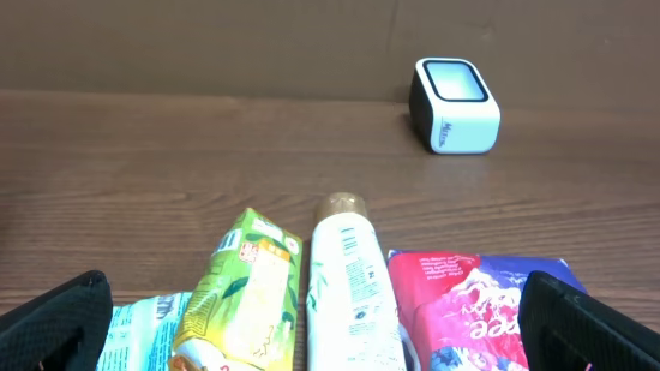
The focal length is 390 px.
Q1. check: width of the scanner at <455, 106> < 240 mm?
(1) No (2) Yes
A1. (2)

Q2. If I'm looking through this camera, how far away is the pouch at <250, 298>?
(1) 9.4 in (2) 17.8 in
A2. (1)

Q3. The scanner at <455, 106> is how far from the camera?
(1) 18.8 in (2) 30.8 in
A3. (1)

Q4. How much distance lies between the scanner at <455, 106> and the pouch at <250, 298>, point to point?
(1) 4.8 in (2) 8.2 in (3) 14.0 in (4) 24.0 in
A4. (3)

